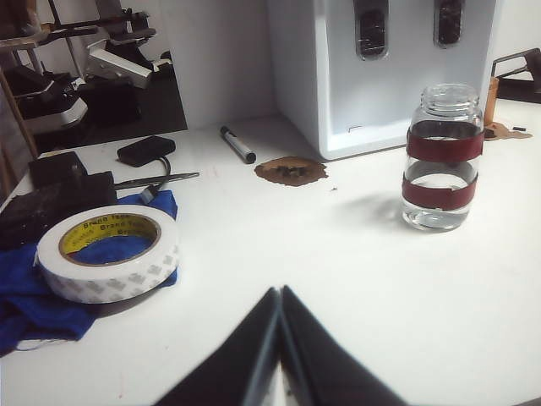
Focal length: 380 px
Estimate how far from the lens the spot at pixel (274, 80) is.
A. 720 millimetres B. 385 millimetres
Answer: A. 720 millimetres
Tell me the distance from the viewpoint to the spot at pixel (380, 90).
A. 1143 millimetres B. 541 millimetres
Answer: B. 541 millimetres
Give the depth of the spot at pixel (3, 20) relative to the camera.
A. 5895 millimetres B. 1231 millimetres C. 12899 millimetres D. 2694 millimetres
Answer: D. 2694 millimetres
